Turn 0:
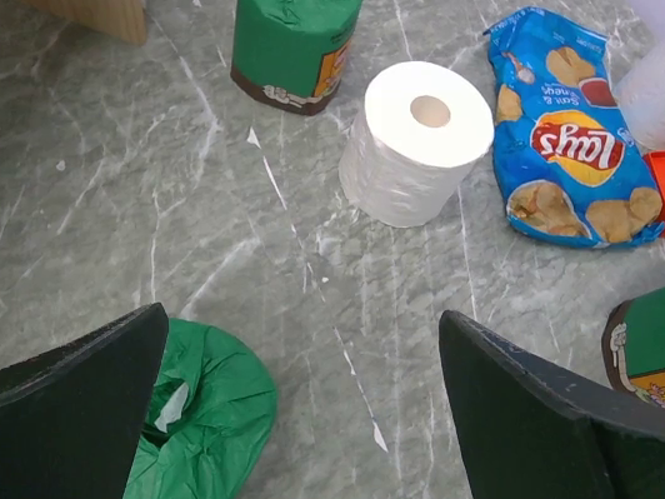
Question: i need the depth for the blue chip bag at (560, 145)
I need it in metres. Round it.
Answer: 0.53 meters

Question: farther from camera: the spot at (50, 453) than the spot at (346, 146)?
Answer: no

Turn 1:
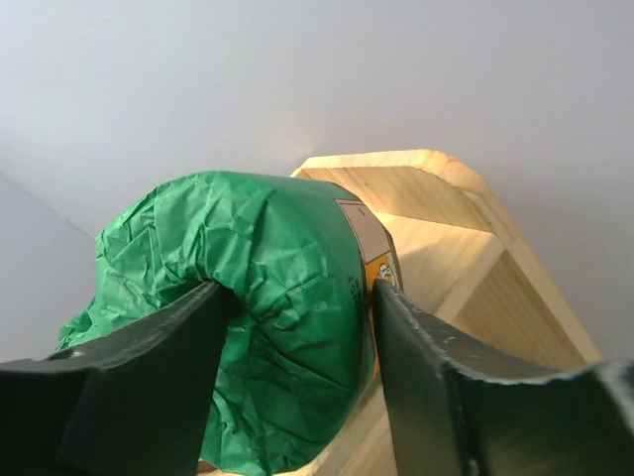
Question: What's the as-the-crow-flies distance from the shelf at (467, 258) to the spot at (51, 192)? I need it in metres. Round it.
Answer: 0.49 meters

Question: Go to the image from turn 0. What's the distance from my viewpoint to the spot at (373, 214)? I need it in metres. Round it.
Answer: 0.47 meters

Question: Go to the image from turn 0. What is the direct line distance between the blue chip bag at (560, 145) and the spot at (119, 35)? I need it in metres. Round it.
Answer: 0.48 meters

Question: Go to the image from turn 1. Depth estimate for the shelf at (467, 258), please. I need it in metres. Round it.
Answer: 0.22 meters

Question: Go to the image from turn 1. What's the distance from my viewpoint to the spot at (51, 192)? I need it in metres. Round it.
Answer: 0.48 meters

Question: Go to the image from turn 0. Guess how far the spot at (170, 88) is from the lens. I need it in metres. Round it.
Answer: 0.49 meters

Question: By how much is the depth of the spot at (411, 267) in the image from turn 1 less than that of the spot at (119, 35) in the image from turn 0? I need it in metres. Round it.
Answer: 0.26 meters

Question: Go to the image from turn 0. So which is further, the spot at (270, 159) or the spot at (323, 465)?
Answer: the spot at (270, 159)

